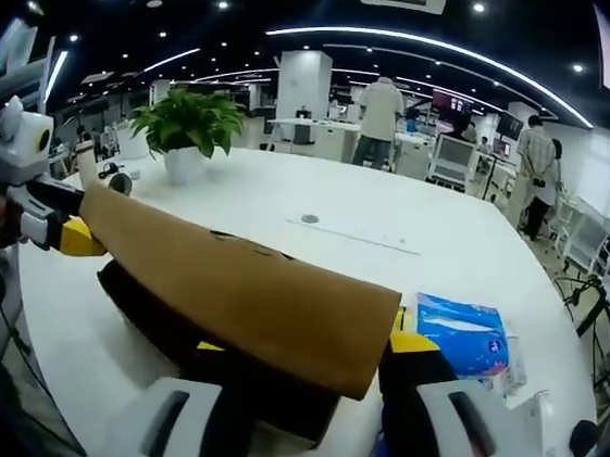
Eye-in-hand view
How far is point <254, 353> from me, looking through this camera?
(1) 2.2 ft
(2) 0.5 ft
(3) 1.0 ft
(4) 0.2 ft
4
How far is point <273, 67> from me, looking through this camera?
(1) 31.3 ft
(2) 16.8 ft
2
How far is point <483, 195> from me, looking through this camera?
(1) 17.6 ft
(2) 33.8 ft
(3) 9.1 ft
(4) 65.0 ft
3
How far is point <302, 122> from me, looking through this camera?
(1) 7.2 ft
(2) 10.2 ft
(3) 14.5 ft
2
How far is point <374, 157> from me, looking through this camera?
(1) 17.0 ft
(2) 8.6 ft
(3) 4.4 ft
2
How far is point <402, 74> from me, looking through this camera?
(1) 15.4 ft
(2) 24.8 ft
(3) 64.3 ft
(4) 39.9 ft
1
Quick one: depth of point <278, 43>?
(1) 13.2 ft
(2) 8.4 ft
1
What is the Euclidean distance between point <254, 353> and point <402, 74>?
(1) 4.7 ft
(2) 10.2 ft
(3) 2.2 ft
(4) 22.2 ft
4
